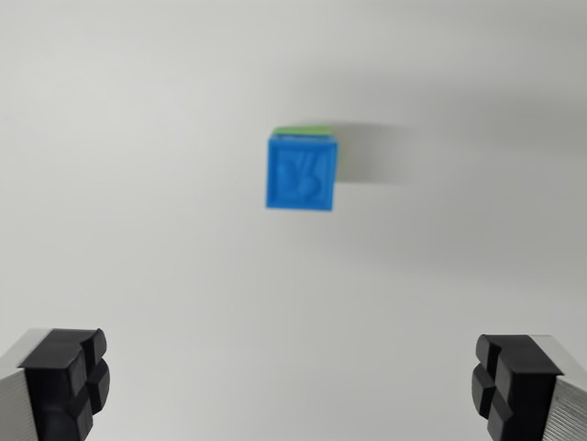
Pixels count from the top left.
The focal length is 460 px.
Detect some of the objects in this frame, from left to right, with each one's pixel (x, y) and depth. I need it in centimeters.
blue block: [302, 168], 36.1 cm
green block: [312, 130], 44.6 cm

